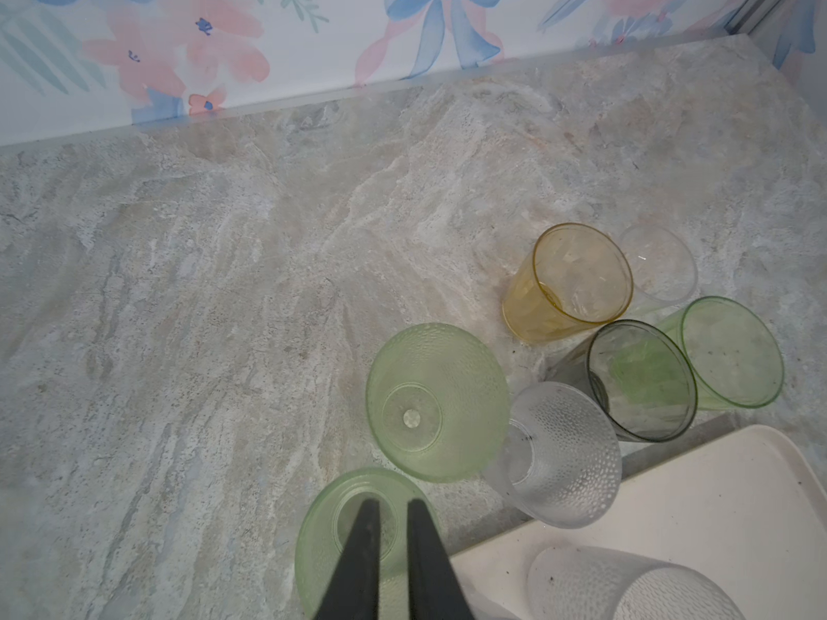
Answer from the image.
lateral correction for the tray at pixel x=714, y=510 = right
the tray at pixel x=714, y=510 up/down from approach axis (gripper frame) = down by 0.163 metres
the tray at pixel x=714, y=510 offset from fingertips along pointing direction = 0.117 metres
